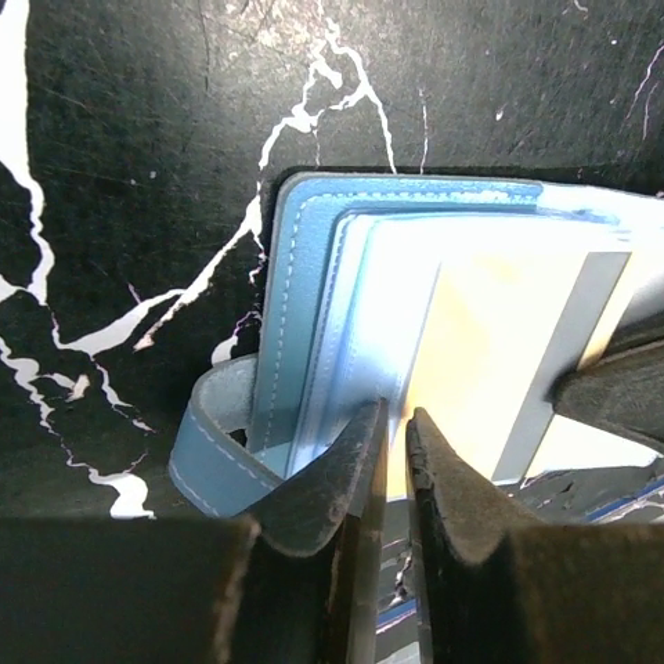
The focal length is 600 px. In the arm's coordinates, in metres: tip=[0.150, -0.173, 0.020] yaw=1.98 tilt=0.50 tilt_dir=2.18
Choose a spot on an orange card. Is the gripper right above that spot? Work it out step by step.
Orange card: pixel (476, 346)
Spot straight below the gripper: (375, 385)
Gap right in the image ≈ 0.022 m
Gap up in the image ≈ 0.013 m
Image right, in the arm's axes = (cos(yaw), sin(yaw)) = (cos(1.98), sin(1.98)) = (-0.398, 0.917)
Image up, in the arm's axes = (-sin(yaw), cos(yaw)) = (-0.917, -0.398)
Move = gap right × image right + gap up × image up = 0.022 × (-0.398, 0.917) + 0.013 × (-0.917, -0.398) = (-0.021, 0.015) m
Goal = tip + move = (0.150, -0.173) + (-0.021, 0.015) = (0.129, -0.158) m
Length of the move = √((-0.021)² + 0.015²) = 0.026 m
Lined up (within 0.02 m)? 0.026 ≥ 0.02, so no
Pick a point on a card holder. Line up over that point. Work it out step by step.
Card holder: pixel (303, 277)
Spot straight below the gripper: (375, 385)
Gap right in the image ≈ -0.017 m
Gap up in the image ≈ 0.046 m
Image right, in the arm's axes = (cos(yaw), sin(yaw)) = (cos(1.98), sin(1.98)) = (-0.398, 0.917)
Image up, in the arm's axes = (-sin(yaw), cos(yaw)) = (-0.917, -0.398)
Move = gap right × image right + gap up × image up = -0.017 × (-0.398, 0.917) + 0.046 × (-0.917, -0.398) = (-0.035, -0.034) m
Goal = tip + move = (0.150, -0.173) + (-0.035, -0.034) = (0.115, -0.207) m
Length of the move = √((-0.035)² + (-0.034)²) = 0.049 m
Lined up to begin with (within 0.02 m)? 0.049 ≥ 0.02, so no
